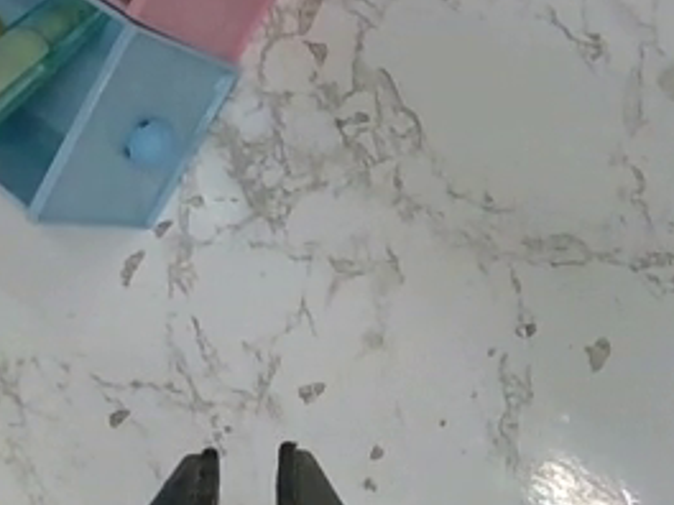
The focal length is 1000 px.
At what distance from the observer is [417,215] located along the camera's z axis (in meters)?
0.37

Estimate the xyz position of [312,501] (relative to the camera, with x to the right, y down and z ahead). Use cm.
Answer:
(-0.3, 3.0, 11.7)

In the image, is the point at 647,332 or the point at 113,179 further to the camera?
the point at 113,179

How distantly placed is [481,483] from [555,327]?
0.06 m

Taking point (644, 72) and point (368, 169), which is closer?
point (644, 72)

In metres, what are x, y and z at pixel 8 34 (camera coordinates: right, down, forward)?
(-0.125, -0.083, 0.381)

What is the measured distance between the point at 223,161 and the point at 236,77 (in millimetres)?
33

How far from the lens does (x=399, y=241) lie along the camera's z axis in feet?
1.21

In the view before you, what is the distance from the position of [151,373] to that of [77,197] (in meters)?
0.09

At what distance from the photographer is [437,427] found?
35.9 centimetres

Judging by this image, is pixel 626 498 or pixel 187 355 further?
pixel 187 355

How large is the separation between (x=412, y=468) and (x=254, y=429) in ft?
0.21

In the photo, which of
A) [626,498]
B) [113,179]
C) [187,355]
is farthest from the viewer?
[187,355]

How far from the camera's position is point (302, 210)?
0.38 metres

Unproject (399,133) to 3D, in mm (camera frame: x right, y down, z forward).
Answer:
(22, -42, 371)

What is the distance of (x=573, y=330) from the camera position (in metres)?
0.35

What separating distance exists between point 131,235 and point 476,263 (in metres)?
0.14

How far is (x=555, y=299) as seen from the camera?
0.35 m

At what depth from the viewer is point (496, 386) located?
35.4cm

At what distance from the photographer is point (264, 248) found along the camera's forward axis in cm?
38.6

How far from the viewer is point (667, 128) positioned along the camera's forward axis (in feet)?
1.12

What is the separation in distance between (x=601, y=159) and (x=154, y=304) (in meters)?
0.18

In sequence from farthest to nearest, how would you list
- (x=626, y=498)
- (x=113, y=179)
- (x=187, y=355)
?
1. (x=187, y=355)
2. (x=113, y=179)
3. (x=626, y=498)
